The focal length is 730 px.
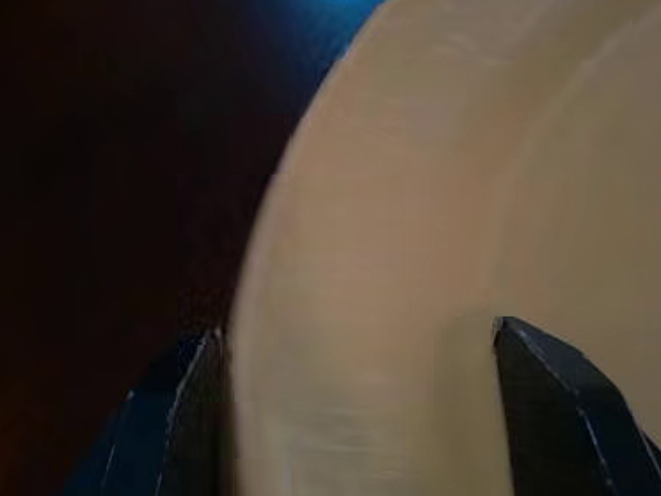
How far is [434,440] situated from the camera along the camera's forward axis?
0.331 feet

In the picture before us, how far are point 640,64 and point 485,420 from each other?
0.219 ft

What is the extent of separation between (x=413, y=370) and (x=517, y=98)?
5.0cm

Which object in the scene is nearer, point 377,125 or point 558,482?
point 558,482

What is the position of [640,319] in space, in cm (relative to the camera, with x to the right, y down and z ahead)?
(4.5, 1.0, 10.7)

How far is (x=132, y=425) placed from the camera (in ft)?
0.27

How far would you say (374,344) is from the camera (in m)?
0.11

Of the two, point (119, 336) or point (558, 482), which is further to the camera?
point (119, 336)

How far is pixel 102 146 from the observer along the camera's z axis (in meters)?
0.15

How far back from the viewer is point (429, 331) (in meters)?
0.11

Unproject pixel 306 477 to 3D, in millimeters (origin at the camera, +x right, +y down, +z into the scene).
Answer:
(-3, 29, 93)

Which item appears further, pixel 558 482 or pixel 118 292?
pixel 118 292

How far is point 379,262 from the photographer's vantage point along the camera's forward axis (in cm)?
11.3

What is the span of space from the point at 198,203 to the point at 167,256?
1.2cm

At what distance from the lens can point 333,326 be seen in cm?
10.7

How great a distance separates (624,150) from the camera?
4.74 inches

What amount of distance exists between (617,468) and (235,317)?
0.05 meters

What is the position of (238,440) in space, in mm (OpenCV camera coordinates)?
(-12, 25, 93)

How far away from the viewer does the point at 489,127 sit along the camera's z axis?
122 millimetres

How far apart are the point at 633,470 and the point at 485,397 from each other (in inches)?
1.25

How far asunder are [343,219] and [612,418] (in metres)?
0.05
